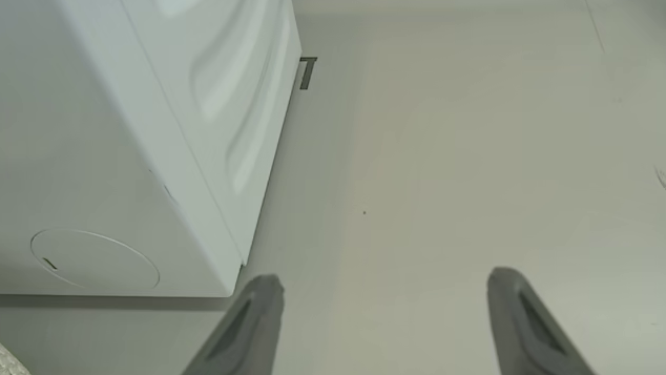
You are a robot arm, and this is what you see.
What distance separates the spot at (600, 339) from the camera, in cm? Roughly is fine. Spell it out.
Forty-five centimetres.
Measure how much further back the spot at (25, 305) is relative to the spot at (0, 7). In cm, please. Roughly is fine. Spell it out.
Twenty-nine centimetres.
Do you think the spot at (665, 300) or the spot at (269, 256) is closer to the camera?
The spot at (665, 300).
